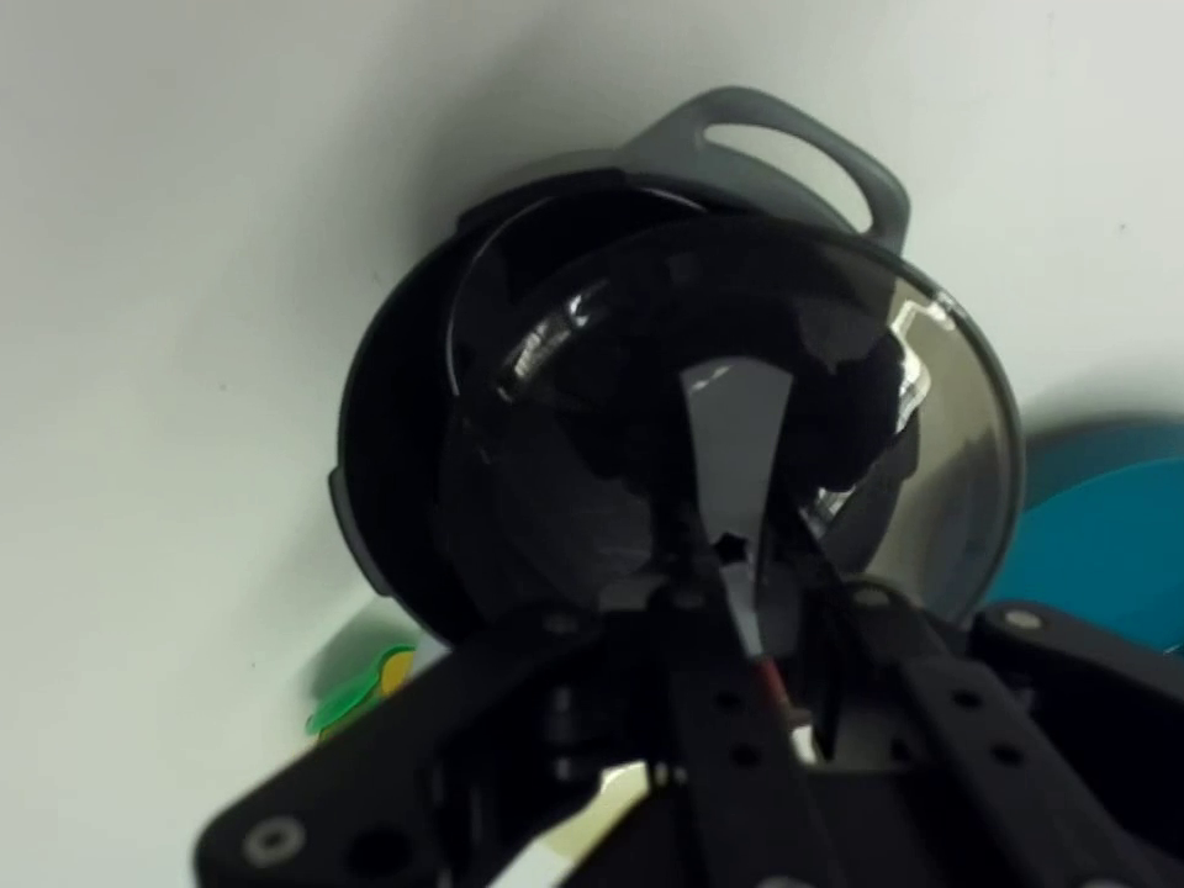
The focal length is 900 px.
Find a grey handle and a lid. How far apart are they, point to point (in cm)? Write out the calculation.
Grey handle: pixel (669, 149), depth ≈ 21.6 cm
Lid: pixel (718, 297), depth ≈ 15.8 cm
Gap in the image plane ≈ 4.5 cm
Depth gap = 21.6 - 15.8 = 5.8 cm
Total distance = √(gap in the image plane² + depth gap²) = √(4.5² + 5.8²) = 7.3 cm
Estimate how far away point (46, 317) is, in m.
0.259
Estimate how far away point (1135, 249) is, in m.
0.240
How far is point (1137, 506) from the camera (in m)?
0.276
